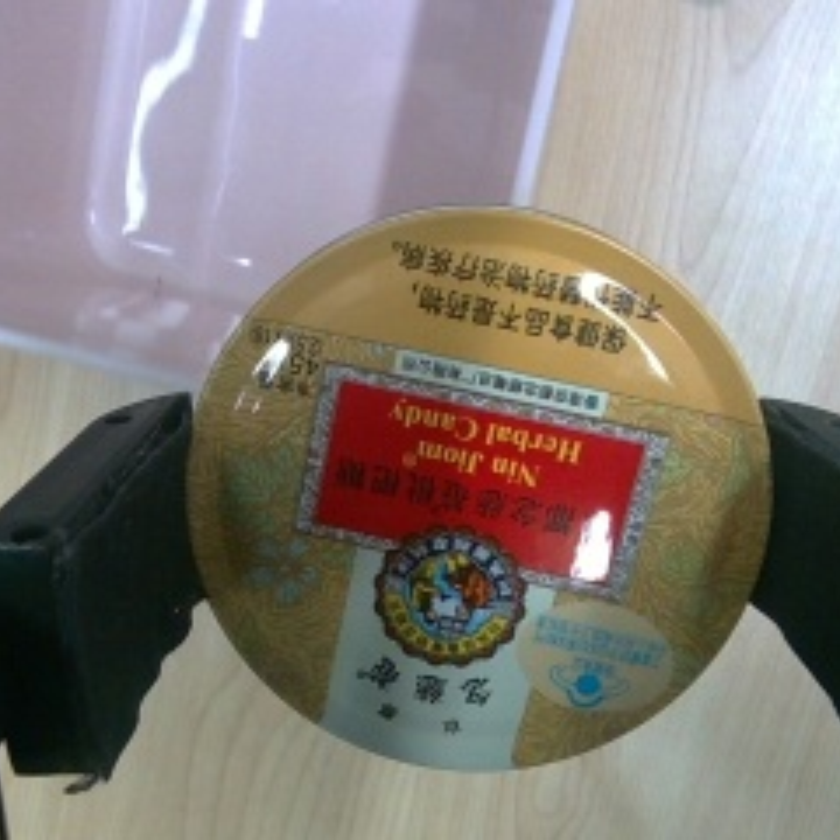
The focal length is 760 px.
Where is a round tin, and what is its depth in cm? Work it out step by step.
Pixel: (477, 463)
Endpoints: (190, 490), (768, 490)
Apparent span = 768 - 190 = 578 px
Real span ~ 6.8 cm
Depth = focal length * real span / apparent span = 760 * 6.8 / 578 = 8.9 cm
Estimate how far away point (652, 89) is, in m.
0.228
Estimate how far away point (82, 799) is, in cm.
30.5
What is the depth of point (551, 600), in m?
0.089
